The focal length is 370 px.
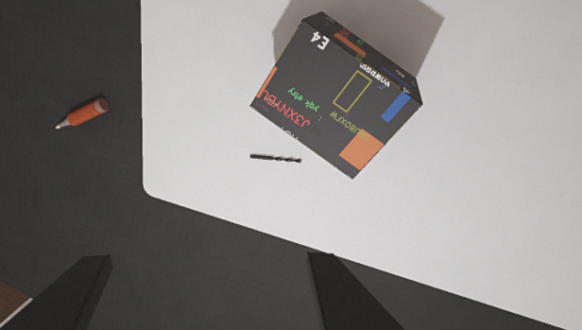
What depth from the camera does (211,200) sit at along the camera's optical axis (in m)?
0.469

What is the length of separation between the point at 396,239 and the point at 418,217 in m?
0.038

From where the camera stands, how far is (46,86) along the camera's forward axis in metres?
0.453

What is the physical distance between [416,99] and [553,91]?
0.469 ft

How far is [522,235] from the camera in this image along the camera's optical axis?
0.397 m

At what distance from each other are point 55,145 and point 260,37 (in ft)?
1.119

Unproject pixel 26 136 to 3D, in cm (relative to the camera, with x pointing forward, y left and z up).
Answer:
(49.7, 38.4, 4.2)

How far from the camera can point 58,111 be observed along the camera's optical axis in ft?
1.527

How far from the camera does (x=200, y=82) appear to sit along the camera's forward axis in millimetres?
404

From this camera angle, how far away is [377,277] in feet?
1.507

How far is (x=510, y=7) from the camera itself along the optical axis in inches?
12.64

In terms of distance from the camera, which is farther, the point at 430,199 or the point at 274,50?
the point at 430,199

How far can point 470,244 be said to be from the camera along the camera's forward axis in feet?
1.357

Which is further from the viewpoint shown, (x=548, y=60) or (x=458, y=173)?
(x=458, y=173)

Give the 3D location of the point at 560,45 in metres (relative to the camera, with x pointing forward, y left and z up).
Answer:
(0.325, -0.212, 0.094)

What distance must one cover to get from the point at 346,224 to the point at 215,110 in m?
0.200

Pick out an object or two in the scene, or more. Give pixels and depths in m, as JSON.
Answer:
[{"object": "box", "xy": [337, 95], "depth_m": 0.288}, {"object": "marker", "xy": [85, 113], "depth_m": 0.436}]
